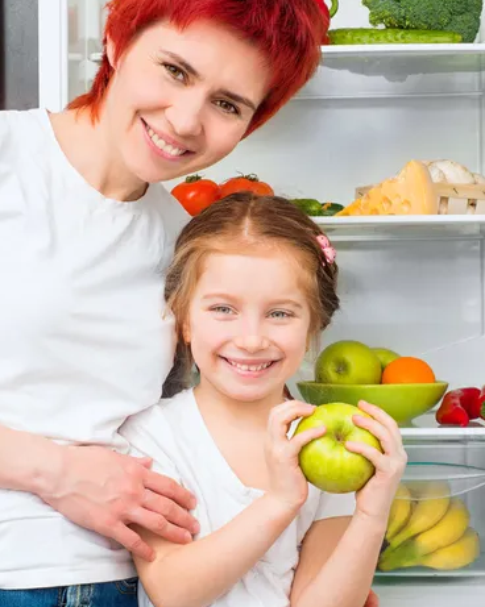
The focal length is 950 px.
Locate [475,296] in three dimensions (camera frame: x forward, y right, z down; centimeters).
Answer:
(209, 51, -1)

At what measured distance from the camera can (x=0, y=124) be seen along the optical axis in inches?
45.1

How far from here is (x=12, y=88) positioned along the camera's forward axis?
6.43ft

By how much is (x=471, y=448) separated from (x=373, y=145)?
2.37ft

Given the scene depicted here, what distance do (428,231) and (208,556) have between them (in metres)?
1.08

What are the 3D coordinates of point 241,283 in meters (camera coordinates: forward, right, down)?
(1.23, 0.00, -0.03)

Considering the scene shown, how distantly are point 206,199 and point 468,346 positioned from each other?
2.40 ft

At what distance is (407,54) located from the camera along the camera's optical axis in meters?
1.79

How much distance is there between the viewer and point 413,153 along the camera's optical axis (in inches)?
82.5

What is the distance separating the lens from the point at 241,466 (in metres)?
1.24

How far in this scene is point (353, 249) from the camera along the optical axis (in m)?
2.09

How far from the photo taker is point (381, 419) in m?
1.08

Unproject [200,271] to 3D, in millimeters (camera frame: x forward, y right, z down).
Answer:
(1257, -55, -42)

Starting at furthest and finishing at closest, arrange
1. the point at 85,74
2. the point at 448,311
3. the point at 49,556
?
the point at 448,311
the point at 85,74
the point at 49,556

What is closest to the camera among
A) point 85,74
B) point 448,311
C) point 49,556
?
point 49,556

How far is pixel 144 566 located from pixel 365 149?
3.96ft

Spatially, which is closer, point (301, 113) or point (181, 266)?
point (181, 266)

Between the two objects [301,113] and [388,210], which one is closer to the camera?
[388,210]

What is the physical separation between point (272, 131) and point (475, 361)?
672mm

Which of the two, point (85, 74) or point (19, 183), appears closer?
point (19, 183)

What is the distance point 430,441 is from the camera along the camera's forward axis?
180 centimetres

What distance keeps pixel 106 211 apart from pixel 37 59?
88 centimetres

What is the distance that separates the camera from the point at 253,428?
1.28 m
